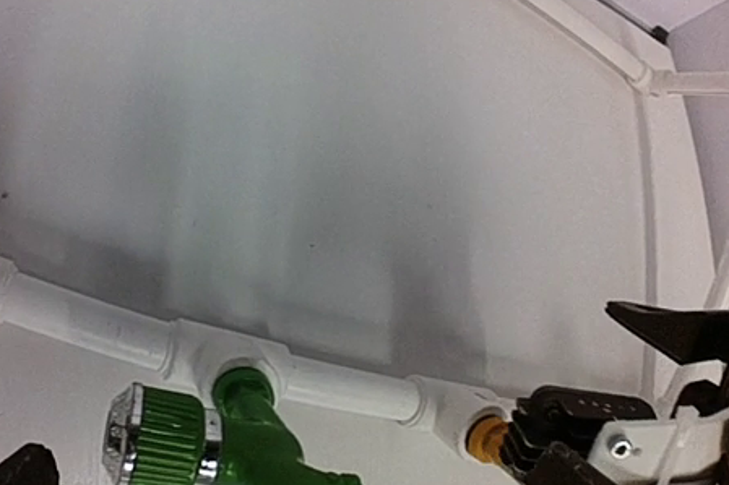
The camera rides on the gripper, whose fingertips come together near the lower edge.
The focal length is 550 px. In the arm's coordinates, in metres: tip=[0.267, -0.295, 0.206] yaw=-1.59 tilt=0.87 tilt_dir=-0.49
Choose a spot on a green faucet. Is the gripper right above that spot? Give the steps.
Green faucet: at (171, 445)
Where the gripper would land: (181, 431)
Offset right in the picture ~ -0.003 m
Offset up in the picture ~ -0.004 m
Picture right, in the arm's axes = (cos(yaw), sin(yaw)) = (cos(-1.59), sin(-1.59)) = (-0.019, -1.000)
Picture up, in the arm's axes = (-sin(yaw), cos(yaw)) = (1.000, -0.019)
Move = offset right * picture right + offset up * picture up = -0.003 * (-0.019, -1.000) + (-0.004) * (1.000, -0.019) = (-0.004, 0.003) m
Goal = tip + move = (0.267, -0.295) + (-0.004, 0.003) = (0.263, -0.292) m
Length of the move = sqrt((-0.004)**2 + 0.003**2) = 0.005 m
Lined up (within 0.02 m)? 0.005 < 0.02, so yes
